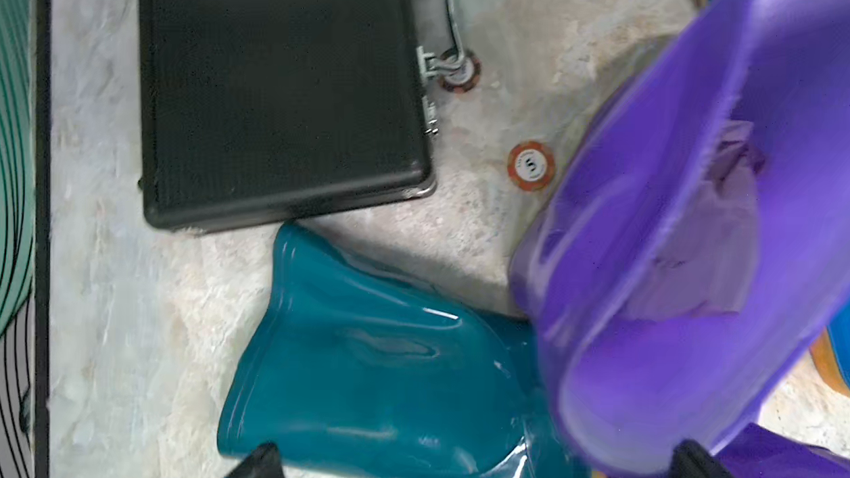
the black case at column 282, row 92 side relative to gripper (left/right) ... left
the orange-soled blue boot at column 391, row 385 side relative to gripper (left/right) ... left
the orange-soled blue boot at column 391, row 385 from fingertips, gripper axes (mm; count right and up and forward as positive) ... (-60, -169, 170)
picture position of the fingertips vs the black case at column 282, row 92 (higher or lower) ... lower
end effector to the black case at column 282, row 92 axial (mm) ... 267
